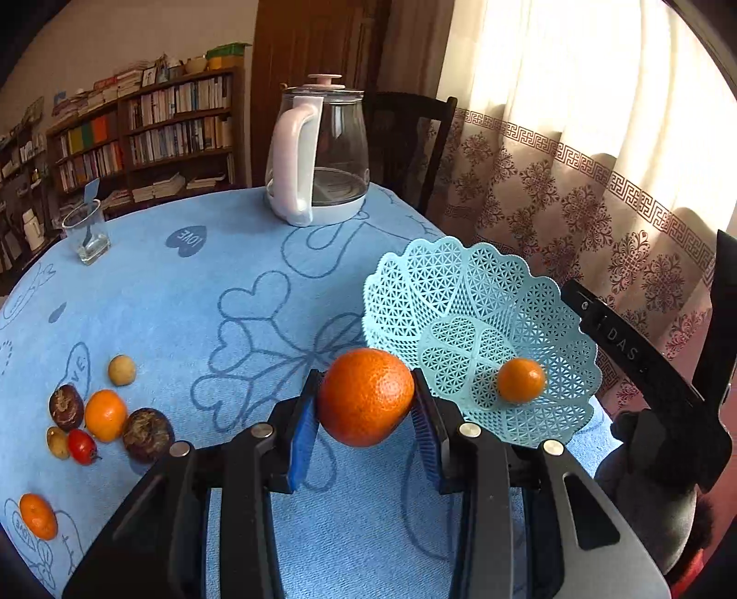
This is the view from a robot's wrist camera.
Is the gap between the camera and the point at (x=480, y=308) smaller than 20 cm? No
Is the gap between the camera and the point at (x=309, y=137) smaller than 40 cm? Yes
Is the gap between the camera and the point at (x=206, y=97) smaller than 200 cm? Yes
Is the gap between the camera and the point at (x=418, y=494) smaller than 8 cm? No
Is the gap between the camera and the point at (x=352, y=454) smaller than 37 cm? Yes
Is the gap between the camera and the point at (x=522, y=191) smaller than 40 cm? No
